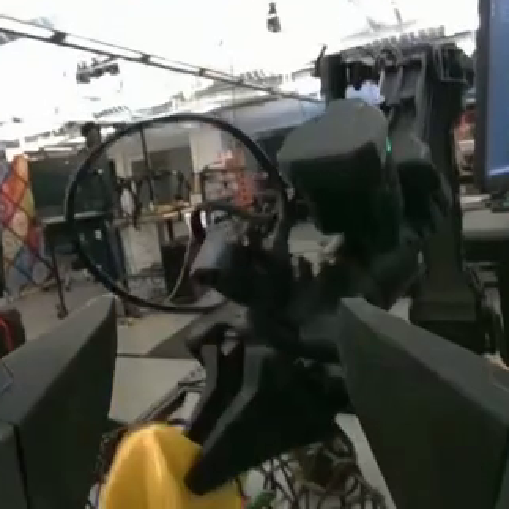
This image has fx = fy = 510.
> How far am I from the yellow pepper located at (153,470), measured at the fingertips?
7.0 inches
